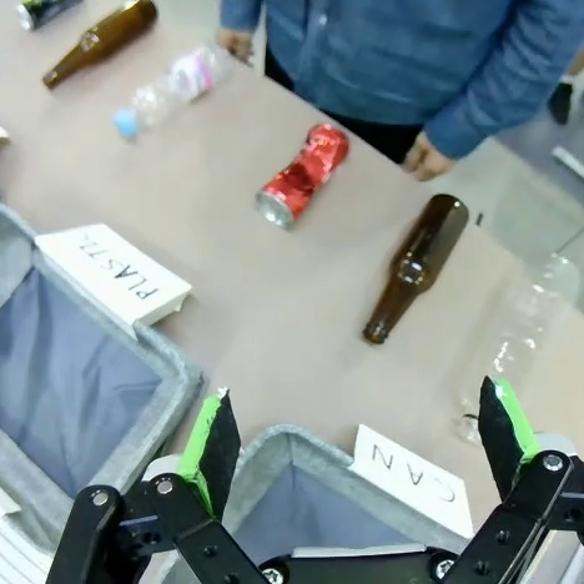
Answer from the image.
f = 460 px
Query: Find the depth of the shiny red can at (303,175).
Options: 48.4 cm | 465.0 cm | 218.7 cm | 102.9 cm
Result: 48.4 cm
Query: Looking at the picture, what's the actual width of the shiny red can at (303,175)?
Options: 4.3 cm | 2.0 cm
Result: 4.3 cm
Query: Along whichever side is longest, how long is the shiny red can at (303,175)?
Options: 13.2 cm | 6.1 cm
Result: 13.2 cm
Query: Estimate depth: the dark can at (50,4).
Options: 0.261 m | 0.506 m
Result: 0.506 m
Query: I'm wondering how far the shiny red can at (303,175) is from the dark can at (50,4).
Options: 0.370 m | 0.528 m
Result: 0.528 m
